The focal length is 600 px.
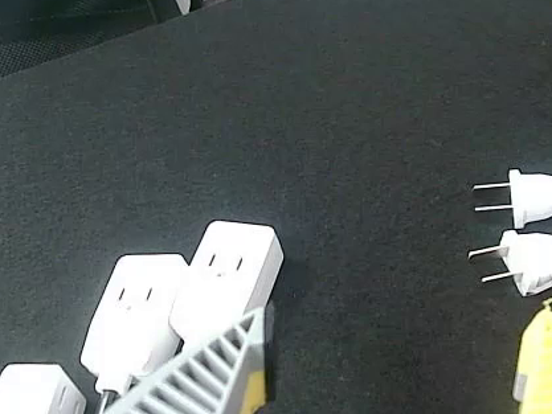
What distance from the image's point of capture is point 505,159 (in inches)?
11.18

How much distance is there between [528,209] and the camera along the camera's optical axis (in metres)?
0.245

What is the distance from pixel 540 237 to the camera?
0.776ft

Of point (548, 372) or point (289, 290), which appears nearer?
point (548, 372)

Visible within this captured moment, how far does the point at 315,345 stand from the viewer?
0.236 meters

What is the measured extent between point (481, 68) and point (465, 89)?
0.069 feet

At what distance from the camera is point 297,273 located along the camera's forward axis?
26.4cm

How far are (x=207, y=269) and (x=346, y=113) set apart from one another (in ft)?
0.452

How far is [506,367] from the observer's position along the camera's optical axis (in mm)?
212

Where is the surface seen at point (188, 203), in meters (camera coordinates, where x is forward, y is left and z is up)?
(0.312, 0.045, 0.002)

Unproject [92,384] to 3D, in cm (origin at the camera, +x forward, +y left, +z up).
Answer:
(24.4, 7.4, -7.1)

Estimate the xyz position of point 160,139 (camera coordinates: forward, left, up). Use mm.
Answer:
(355, 67, 39)

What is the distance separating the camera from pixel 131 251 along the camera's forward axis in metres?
0.295

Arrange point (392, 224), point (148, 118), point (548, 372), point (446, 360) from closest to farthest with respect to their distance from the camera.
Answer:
1. point (548, 372)
2. point (446, 360)
3. point (392, 224)
4. point (148, 118)

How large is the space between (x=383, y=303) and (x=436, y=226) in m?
0.047

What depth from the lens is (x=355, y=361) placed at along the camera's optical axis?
0.227 metres

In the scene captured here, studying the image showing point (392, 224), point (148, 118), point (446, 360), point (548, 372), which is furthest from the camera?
point (148, 118)

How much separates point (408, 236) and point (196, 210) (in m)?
0.108

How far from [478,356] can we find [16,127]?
1.046 ft

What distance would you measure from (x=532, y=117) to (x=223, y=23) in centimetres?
23.2

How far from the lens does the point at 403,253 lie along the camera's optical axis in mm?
259

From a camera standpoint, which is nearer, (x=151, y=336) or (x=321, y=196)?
(x=151, y=336)

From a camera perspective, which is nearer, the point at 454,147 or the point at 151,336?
the point at 151,336
